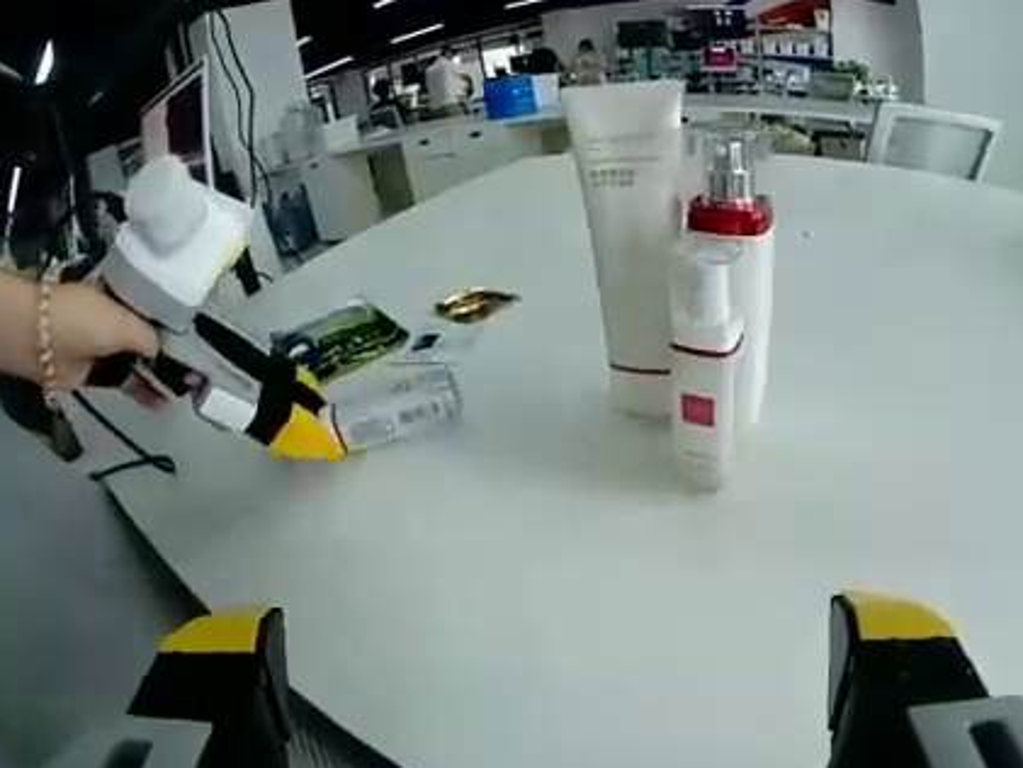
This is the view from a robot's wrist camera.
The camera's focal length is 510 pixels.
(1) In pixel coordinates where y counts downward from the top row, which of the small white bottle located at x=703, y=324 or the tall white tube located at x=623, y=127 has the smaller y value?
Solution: the tall white tube
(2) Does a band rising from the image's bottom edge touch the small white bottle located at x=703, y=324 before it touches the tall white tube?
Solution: yes
